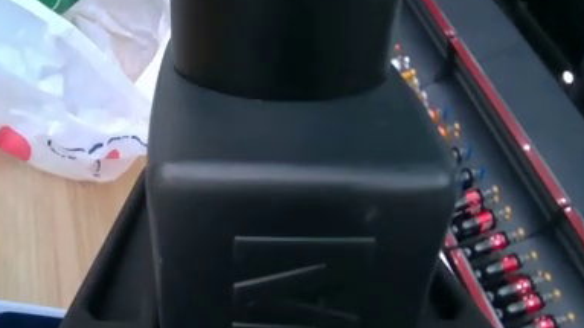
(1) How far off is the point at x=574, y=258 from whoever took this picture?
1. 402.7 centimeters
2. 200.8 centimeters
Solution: 2
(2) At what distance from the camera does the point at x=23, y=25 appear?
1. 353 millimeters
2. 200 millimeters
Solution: 2
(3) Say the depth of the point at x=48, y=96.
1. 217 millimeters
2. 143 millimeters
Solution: 1
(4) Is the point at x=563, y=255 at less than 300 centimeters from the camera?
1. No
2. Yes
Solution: 2
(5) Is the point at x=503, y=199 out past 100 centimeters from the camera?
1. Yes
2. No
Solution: 1
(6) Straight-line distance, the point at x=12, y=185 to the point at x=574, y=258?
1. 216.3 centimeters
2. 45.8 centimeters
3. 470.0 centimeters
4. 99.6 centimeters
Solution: 1
